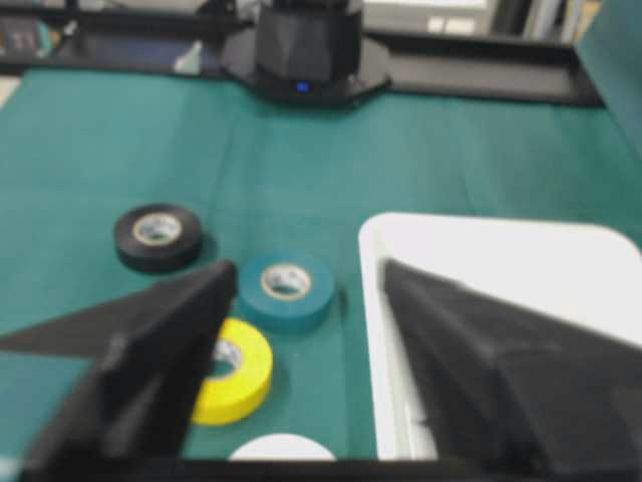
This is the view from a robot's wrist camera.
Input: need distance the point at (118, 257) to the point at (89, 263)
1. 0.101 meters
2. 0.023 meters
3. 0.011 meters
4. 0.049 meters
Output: 2
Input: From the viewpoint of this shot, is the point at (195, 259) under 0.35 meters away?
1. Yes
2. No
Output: 2
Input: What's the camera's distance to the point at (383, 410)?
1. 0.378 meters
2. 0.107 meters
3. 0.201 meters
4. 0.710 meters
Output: 1
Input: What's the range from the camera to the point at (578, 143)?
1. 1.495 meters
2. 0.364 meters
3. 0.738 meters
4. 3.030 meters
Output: 3
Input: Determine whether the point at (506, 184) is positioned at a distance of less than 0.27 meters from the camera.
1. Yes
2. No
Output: 2
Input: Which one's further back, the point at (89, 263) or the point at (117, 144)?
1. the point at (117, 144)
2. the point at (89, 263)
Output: 1
